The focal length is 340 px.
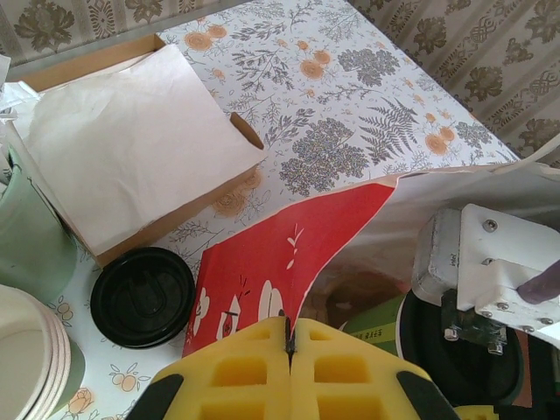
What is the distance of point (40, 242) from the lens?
0.834 feet

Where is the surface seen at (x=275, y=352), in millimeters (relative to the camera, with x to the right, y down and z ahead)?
(-2, 30, 72)

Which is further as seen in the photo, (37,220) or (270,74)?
(270,74)

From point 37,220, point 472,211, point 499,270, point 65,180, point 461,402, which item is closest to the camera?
point 499,270

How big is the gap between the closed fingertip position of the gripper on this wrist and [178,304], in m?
0.26

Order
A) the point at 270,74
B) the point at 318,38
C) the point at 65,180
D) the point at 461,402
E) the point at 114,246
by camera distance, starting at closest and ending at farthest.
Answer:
the point at 461,402
the point at 114,246
the point at 65,180
the point at 270,74
the point at 318,38

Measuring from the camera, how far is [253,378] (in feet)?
0.24

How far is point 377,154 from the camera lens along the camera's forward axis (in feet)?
1.69

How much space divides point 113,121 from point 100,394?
265mm

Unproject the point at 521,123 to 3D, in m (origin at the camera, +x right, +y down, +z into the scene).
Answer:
(0.453, -0.164, 0.639)

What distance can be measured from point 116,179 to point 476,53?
2.152ft

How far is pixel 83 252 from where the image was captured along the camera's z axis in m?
0.34

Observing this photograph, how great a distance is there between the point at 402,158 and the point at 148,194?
37.7 centimetres

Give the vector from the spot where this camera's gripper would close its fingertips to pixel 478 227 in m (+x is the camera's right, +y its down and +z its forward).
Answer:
(0.085, -0.027, 0.056)

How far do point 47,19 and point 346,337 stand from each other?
1.723ft

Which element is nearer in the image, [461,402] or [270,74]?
[461,402]

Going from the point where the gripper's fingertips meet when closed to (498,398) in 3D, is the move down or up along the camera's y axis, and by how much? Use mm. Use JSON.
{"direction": "down", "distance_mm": 57}

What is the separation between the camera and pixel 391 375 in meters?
0.06

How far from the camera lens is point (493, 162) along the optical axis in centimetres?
58.5

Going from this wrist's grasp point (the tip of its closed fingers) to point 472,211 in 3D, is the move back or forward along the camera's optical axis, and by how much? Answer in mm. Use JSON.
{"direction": "forward", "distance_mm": 62}

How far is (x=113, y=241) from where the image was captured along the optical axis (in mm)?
304

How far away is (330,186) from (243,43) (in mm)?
274

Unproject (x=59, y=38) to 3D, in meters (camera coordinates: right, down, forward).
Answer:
(-0.292, -0.225, 0.442)

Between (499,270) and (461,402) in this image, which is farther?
(461,402)

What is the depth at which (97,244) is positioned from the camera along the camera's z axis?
11.81 inches

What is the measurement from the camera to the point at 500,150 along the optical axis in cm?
60.3

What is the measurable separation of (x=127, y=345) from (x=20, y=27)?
0.39 meters
